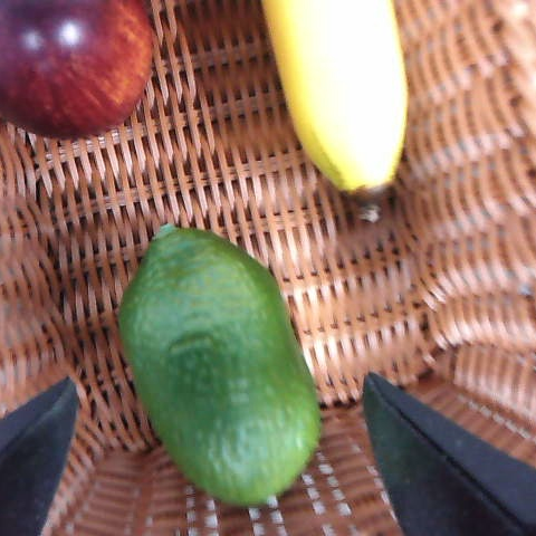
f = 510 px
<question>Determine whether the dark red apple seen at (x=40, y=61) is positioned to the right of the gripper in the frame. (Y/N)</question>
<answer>N.</answer>
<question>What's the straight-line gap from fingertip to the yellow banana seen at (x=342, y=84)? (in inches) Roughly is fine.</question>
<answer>4</answer>
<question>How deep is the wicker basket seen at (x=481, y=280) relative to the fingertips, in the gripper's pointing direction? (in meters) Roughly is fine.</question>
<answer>0.05</answer>
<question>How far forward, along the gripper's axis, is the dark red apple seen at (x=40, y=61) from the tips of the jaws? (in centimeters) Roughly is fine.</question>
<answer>5</answer>
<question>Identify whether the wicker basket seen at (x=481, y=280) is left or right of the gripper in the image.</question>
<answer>right</answer>
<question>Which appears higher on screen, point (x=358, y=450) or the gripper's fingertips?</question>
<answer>The gripper's fingertips.</answer>
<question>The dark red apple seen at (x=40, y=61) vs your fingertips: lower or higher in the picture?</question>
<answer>Higher.</answer>
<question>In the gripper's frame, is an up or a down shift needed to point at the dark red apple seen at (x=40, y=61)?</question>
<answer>up</answer>
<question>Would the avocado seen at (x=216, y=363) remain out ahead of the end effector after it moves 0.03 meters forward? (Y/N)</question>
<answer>N.</answer>
